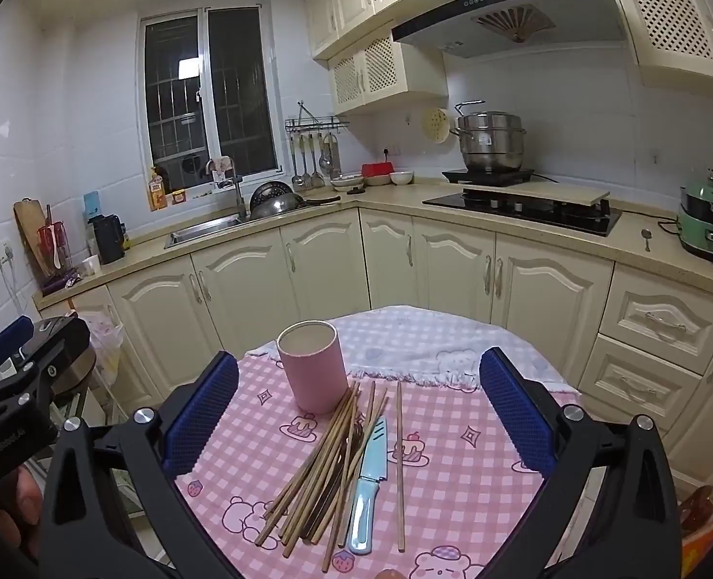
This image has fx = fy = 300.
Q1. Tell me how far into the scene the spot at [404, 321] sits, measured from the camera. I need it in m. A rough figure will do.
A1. Close to 0.57 m.

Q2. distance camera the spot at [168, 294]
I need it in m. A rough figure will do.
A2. It's about 1.11 m away.

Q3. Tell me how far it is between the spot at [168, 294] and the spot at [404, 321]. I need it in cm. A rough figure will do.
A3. Approximately 106 cm.

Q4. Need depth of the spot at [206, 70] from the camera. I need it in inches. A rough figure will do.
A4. About 52 in.

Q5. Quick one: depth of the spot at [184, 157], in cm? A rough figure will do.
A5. Depth: 148 cm.

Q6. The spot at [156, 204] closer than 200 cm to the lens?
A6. yes

